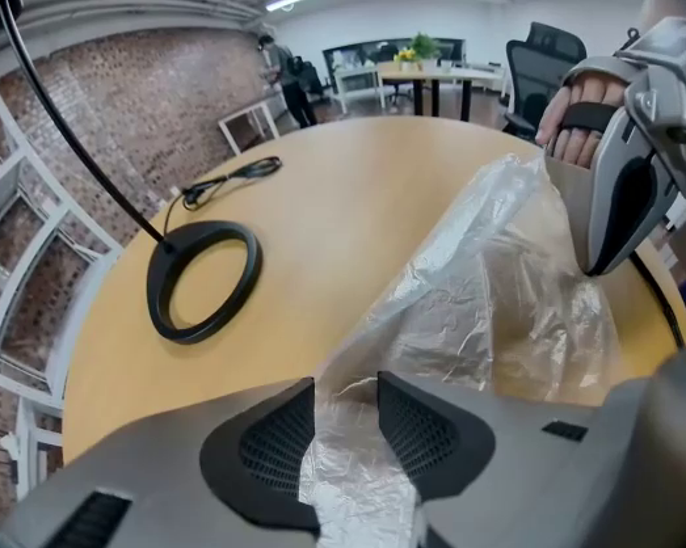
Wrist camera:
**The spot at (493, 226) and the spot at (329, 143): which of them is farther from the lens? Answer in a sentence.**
Comparing how far the spot at (493, 226) and the spot at (329, 143) are from the camera, the farther is the spot at (329, 143).

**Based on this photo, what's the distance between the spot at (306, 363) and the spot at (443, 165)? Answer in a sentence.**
The straight-line distance between the spot at (306, 363) and the spot at (443, 165) is 26.0 cm.

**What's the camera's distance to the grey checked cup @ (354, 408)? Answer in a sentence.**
I'd need a view that shows the grey checked cup, and this one doesn't.

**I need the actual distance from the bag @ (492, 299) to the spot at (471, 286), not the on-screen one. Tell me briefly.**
Straight-line distance, the bag @ (492, 299) to the spot at (471, 286): 1.9 cm.

